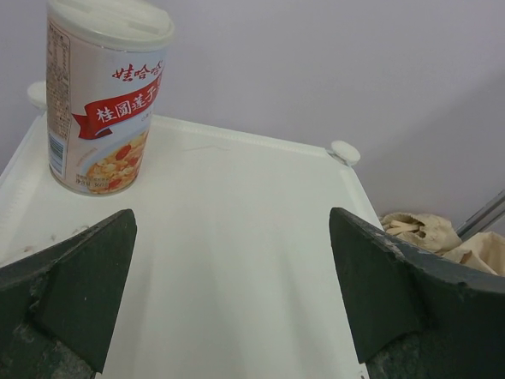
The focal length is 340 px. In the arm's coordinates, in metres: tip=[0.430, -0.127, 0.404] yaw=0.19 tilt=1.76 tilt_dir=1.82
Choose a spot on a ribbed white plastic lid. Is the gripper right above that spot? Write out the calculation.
Ribbed white plastic lid: at (111, 14)
Spot straight below the gripper: (189, 308)
Error right in the image ≈ -0.080 m
Error up in the image ≈ 0.087 m
Image right, in the arm's axes = (cos(yaw), sin(yaw)) = (cos(0.19), sin(0.19)) = (0.982, 0.189)
Image up, in the arm's axes = (-sin(yaw), cos(yaw)) = (-0.189, 0.982)
Move = error right × image right + error up × image up = -0.080 × (0.982, 0.189) + 0.087 × (-0.189, 0.982) = (-0.095, 0.070) m
Goal = tip + move = (0.430, -0.127) + (-0.095, 0.070) = (0.335, -0.057) m
Distance to move = √((-0.095)² + 0.070²) = 0.118 m
Lined up (within 0.02 m)? 0.118 ≥ 0.02, so no
